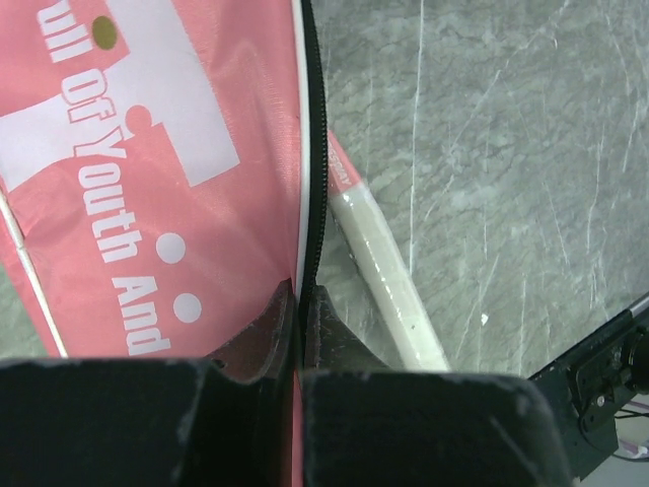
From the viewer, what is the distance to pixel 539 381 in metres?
0.35

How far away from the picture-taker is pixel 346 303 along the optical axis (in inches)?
10.64

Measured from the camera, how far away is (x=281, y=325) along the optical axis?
0.10m

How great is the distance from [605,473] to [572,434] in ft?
0.24

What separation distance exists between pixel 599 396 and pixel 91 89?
1.525ft

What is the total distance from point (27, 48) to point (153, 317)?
13.2 centimetres

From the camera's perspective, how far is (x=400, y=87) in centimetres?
28.8

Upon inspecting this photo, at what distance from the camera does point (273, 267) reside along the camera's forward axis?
0.16m

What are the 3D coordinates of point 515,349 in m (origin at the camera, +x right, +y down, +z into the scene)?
(0.167, 0.090, 0.343)

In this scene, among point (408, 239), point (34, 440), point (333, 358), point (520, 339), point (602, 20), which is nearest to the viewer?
point (34, 440)

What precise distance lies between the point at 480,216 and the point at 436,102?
0.318 feet

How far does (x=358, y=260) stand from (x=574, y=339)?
28.5 centimetres

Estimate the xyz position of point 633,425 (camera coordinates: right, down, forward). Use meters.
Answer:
(0.333, 0.193, 0.422)

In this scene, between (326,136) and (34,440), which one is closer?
(34,440)

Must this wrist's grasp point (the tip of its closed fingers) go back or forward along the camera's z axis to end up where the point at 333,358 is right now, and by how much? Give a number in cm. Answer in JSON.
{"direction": "back", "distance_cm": 6.9}

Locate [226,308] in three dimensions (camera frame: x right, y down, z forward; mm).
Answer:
(-42, 27, 174)

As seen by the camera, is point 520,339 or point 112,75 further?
point 520,339

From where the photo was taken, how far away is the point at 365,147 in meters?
0.28

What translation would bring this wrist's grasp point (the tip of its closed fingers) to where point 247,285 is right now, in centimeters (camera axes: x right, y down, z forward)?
(-2.6, -0.1, 1.9)

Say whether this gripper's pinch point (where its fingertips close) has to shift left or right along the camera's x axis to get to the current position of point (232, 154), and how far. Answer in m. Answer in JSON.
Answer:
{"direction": "left", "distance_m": 0.032}

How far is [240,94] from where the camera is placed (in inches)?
6.35

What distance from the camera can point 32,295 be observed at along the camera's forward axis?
0.19 m

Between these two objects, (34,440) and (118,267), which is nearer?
(34,440)

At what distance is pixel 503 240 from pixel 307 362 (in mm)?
302

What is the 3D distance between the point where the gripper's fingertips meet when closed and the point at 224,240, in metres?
0.05

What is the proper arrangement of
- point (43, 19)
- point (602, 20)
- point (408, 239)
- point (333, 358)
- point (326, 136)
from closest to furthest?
point (333, 358), point (326, 136), point (43, 19), point (408, 239), point (602, 20)

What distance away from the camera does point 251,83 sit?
0.512ft
